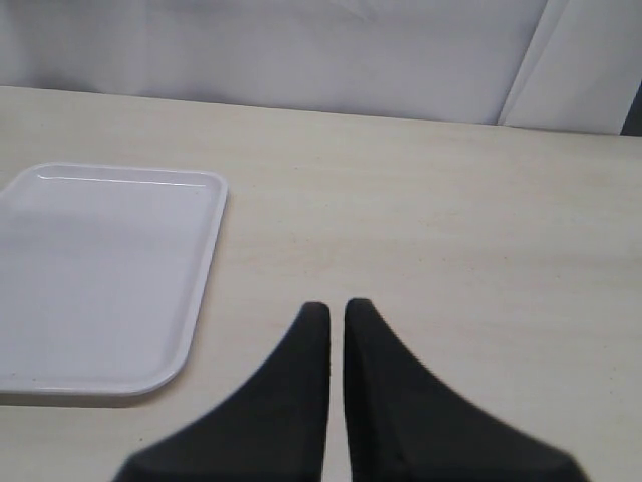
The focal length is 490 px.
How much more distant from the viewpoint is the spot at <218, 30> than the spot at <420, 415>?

574 mm

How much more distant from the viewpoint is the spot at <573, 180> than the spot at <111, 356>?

250 mm

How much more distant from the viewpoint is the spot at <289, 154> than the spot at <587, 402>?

254 mm

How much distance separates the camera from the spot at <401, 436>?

61 mm

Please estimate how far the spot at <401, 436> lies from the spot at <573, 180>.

601 mm

